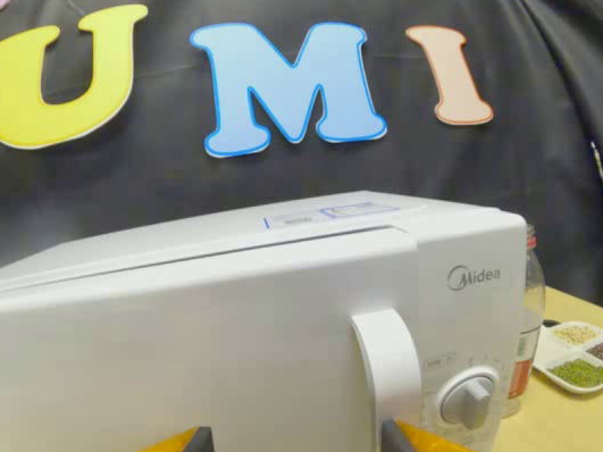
- please estimate depth for the white microwave oven at 201,362
- The camera is 15.4 centimetres from the white microwave oven at 201,362.
- the depth at the vertical door handle at 388,386?
- Somewhere near 13.5 centimetres.
- Is the camera closer to the surface at 186,22 than to the surface at 463,256? Reply YES or NO.
- NO
- Does the surface at 93,212 or the round dial at 468,399 sit farther from the camera?
- The surface at 93,212, it's more distant.
- Which one is farther, camera-wise: the surface at 528,370 or the surface at 449,286?
- It's the surface at 528,370.
